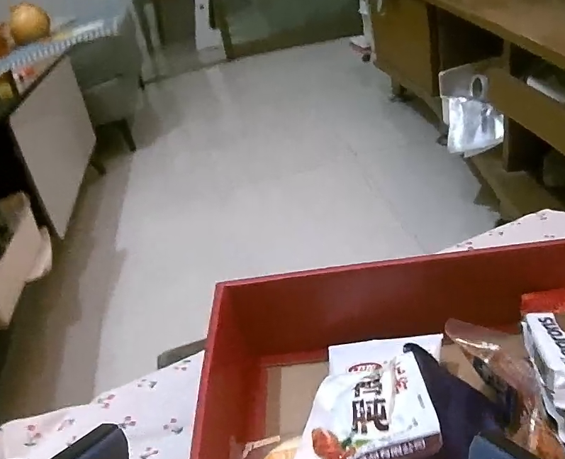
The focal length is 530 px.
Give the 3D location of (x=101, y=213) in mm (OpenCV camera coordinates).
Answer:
(-469, -52, 1306)

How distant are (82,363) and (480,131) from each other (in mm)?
814

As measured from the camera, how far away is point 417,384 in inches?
9.21

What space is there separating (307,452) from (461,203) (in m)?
0.894

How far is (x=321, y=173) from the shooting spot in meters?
1.247

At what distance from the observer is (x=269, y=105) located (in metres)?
1.752

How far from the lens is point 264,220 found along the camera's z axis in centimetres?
110.9

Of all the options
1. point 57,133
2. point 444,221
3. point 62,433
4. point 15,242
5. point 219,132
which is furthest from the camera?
point 219,132

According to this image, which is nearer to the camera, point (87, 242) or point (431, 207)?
point (431, 207)

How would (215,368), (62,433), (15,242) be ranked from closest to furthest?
(215,368), (62,433), (15,242)

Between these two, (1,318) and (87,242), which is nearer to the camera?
(1,318)

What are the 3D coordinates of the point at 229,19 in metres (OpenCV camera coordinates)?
(-0.274, -1.077, 2.527)

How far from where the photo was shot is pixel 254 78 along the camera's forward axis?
2.103 m

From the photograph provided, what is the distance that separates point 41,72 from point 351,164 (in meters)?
0.762

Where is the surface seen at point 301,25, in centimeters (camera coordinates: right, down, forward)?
(8.7, -104.8, 254.2)

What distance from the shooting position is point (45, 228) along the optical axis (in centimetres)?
95.4

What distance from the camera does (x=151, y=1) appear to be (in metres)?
3.171

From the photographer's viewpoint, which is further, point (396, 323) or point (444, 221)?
point (444, 221)

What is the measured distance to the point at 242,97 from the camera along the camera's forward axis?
1900 millimetres

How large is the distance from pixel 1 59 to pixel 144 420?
1525 millimetres

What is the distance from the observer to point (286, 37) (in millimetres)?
2540

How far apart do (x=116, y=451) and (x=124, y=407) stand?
0.238m

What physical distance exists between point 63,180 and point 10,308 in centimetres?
43.0
